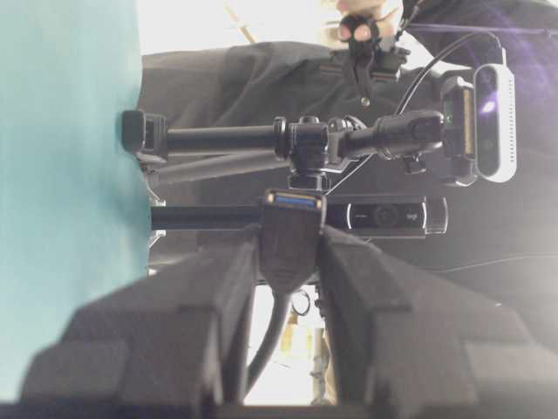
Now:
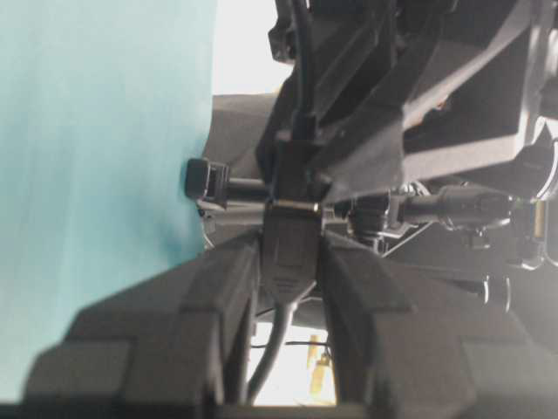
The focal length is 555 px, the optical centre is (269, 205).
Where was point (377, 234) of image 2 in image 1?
[319, 170]
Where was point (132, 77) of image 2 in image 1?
[52, 26]
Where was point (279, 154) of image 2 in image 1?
moved
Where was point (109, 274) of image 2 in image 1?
[51, 234]
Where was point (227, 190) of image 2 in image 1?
[167, 141]
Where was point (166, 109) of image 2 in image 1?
[93, 60]
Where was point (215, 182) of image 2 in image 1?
[153, 134]
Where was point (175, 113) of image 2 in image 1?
[103, 63]
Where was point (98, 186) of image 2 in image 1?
[27, 143]
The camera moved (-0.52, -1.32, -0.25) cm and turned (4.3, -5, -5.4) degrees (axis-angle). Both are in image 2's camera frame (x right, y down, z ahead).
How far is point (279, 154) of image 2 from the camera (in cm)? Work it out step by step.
In image 1: it moved, so can't triangulate
Depth ≈ 15.6 cm
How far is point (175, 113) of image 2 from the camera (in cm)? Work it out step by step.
In image 1: (103, 63)
Lens distortion: small
Without the rotation = (103, 63) rotated by (-4.3, 5, 5.4) degrees = (168, 97)
Shift in y = 97 - 113 = -16 px
Pixels from centre = 97 - 205 = -108 px
Depth = (focal length * move down - pixels from centre * move ahead) / shift = (555 * (-1.32) - (-108) * (-0.25)) / (-16) = (-732.6 - 27) / (-16) = -759.6 / (-16) = 47.5 cm
